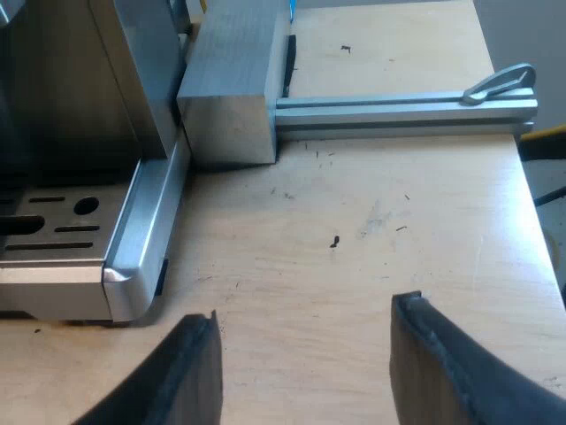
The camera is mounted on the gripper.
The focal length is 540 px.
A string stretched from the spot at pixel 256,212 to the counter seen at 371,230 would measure 0.103 meters.
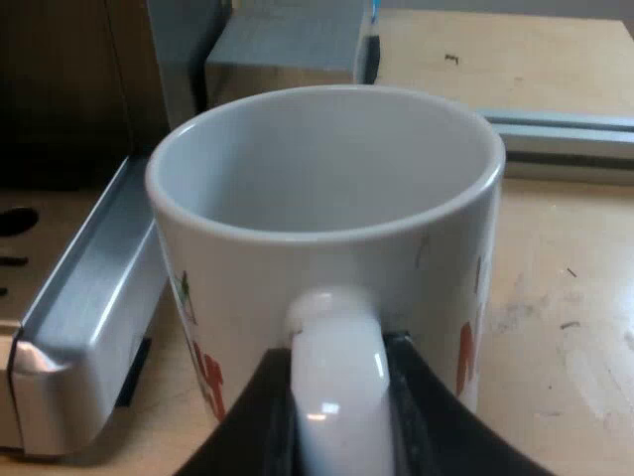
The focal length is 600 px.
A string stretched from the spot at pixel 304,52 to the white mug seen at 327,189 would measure 0.168 meters.
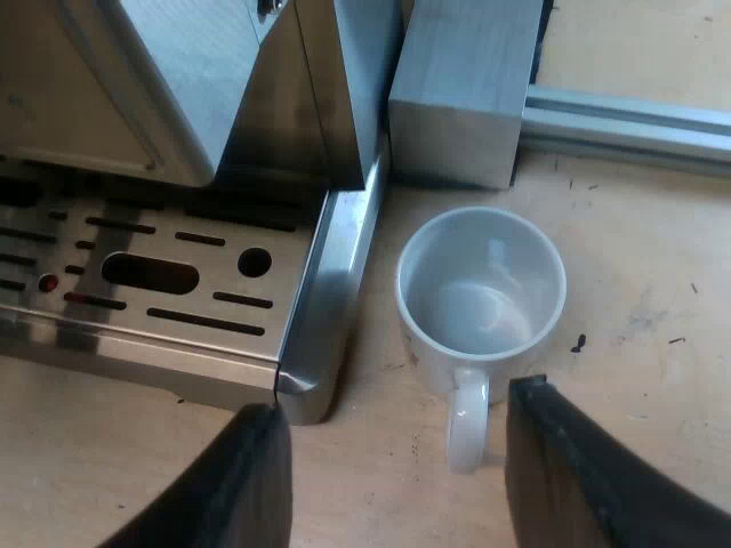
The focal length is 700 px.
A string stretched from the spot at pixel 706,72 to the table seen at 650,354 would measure 0.214 meters.
